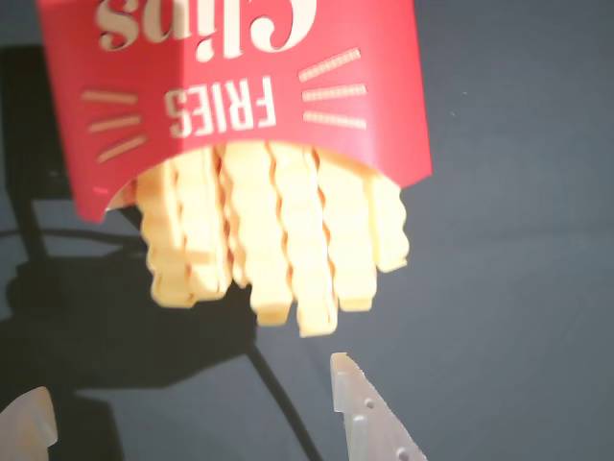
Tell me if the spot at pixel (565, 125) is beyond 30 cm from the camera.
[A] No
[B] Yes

[A] No

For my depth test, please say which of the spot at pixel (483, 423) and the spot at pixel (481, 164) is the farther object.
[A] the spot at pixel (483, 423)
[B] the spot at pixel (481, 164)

[A] the spot at pixel (483, 423)

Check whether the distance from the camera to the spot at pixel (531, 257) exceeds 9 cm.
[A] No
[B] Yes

[B] Yes

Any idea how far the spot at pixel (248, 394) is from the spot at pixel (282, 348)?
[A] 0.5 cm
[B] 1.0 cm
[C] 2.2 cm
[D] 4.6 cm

[C] 2.2 cm

